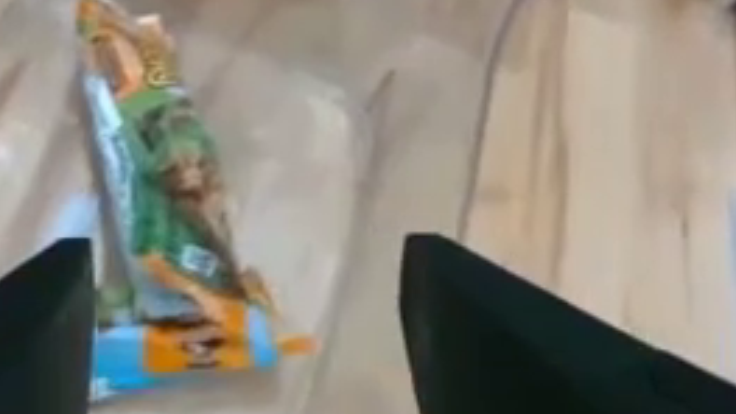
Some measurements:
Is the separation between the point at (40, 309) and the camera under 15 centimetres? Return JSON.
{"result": true}
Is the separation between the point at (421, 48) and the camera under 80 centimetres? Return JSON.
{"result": true}
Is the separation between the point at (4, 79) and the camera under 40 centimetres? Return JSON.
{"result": true}
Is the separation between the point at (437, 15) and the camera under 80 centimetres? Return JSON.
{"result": true}
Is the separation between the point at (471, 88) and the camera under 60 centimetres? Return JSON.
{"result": true}
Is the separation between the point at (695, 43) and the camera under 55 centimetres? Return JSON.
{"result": true}
